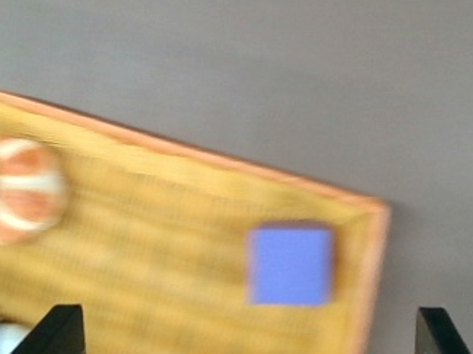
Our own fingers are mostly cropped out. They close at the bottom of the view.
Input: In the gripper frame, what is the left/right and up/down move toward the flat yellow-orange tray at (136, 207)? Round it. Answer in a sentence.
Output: To line the gripper up with the flat yellow-orange tray at (136, 207) in its own frame, it should move 13 cm to the left and 5 cm down.
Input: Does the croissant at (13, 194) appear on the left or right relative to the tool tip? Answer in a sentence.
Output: Relative to the end effector, the croissant at (13, 194) falls on the left.
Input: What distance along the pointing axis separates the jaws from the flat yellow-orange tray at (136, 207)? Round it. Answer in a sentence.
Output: Depth-wise, along the approach, the flat yellow-orange tray at (136, 207) lies in front of the fingers by 36 cm.
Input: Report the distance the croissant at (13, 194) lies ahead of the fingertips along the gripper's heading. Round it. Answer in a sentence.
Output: The fingertips would draw even with the croissant at (13, 194) after a forward move of 32 cm.
